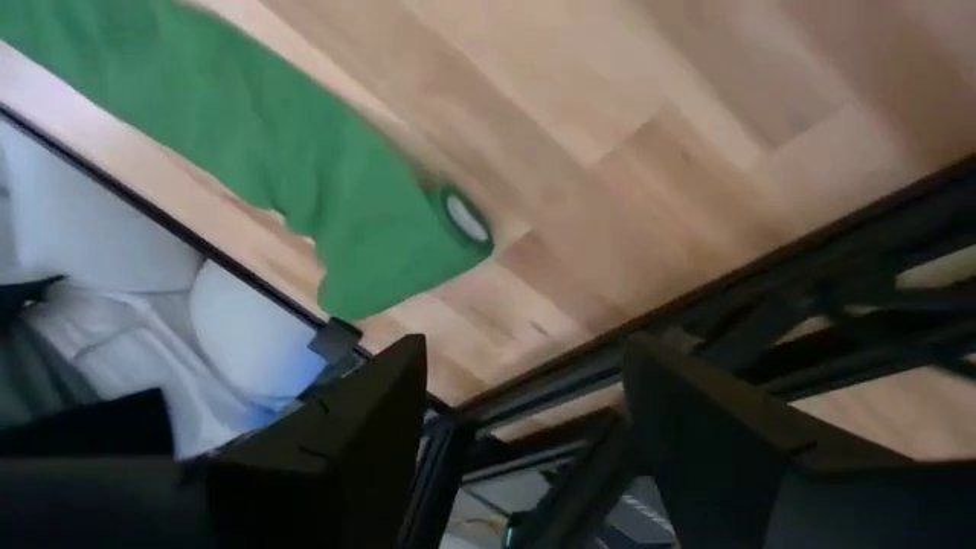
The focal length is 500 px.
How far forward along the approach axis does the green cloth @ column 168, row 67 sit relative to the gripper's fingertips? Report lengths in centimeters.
17.4 cm
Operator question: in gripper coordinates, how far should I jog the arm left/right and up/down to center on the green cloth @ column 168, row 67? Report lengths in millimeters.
173 mm left, 65 mm up
